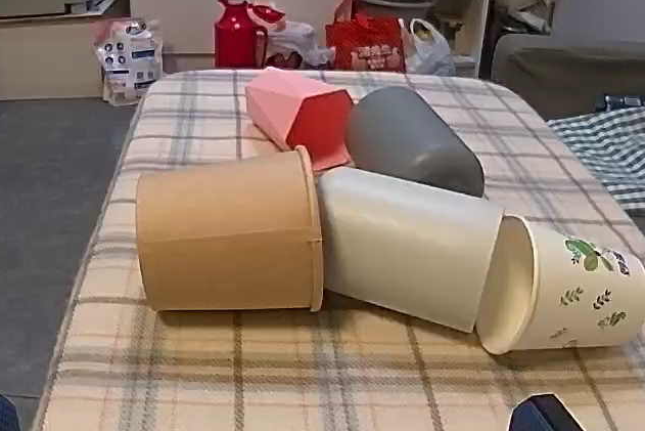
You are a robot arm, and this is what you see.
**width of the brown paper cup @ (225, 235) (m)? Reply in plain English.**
It's about 0.086 m across.

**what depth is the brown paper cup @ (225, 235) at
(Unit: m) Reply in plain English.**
Maybe 0.292 m.

